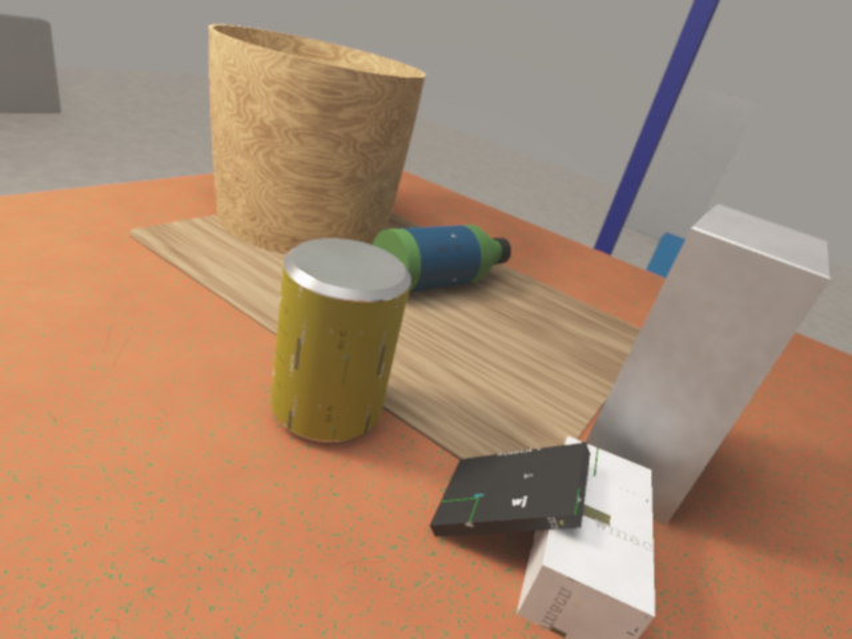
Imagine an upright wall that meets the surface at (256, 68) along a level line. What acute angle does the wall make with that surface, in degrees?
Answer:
1
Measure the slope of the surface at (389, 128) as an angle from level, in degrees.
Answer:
88
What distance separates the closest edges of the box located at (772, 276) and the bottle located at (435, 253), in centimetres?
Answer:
19.2
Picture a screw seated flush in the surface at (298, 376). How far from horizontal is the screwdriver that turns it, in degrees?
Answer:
0
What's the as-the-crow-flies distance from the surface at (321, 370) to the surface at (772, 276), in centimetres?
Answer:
23.9
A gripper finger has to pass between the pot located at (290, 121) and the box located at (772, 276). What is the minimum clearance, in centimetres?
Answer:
29.6
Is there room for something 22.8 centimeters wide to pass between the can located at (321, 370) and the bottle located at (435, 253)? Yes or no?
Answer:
No
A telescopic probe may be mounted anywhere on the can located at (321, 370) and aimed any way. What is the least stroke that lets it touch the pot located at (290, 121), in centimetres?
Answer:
18.8
